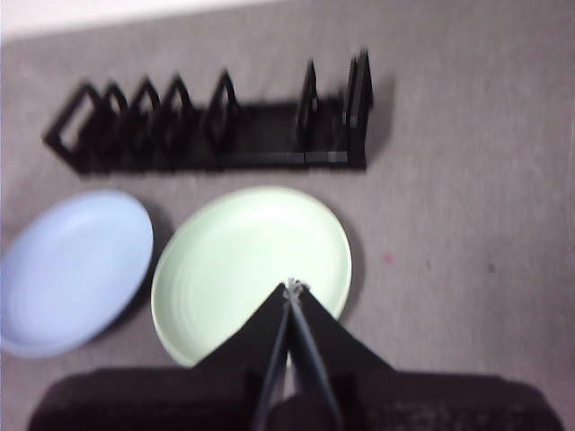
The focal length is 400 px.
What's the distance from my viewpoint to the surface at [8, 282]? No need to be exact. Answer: 47cm
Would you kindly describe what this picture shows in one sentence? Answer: A dark gripper reaches in from the bottom over a pale green plate, with a light blue plate to its left and a black slotted rack behind them on a greyish surface.
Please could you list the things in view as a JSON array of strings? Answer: ["pale green plate", "light blue plate", "black slotted rack", "gripper", "greyish surface"]
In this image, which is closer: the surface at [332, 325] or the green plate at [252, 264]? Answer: the surface at [332, 325]
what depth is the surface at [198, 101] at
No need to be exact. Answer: 60cm
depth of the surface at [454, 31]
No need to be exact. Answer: 55cm
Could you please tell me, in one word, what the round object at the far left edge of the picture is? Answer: Plate
